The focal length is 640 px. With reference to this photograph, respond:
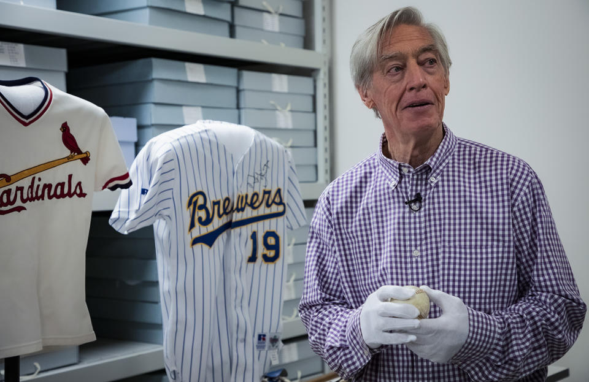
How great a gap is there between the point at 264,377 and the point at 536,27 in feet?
4.64

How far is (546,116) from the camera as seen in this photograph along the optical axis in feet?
6.66

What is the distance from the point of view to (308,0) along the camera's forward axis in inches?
107

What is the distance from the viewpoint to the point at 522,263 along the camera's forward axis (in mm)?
1239

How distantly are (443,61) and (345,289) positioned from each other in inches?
20.8

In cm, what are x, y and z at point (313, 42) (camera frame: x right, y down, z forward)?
(8, -63, 271)

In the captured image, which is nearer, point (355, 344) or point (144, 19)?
point (355, 344)

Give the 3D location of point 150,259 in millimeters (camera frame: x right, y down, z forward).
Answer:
(-474, 225, 2113)

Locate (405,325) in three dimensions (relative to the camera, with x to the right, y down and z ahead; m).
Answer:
(0.20, 0.24, 1.14)

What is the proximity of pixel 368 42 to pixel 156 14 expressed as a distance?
3.18 ft

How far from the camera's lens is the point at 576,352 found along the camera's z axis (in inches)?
79.4

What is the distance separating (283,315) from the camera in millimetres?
2471

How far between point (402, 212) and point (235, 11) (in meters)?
1.35

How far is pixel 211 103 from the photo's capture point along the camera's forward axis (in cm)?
226

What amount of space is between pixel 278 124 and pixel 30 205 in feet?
3.93

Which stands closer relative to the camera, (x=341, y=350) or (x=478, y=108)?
(x=341, y=350)

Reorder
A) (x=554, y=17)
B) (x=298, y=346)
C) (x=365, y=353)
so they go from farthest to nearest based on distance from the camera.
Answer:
1. (x=298, y=346)
2. (x=554, y=17)
3. (x=365, y=353)

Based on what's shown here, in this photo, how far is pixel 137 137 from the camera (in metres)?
2.07

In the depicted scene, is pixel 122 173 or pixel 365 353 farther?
pixel 122 173

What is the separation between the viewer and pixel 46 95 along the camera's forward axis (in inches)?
58.3

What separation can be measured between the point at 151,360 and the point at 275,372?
0.39 m

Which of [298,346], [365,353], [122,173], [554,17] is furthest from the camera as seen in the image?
[298,346]

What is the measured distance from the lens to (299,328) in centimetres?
249
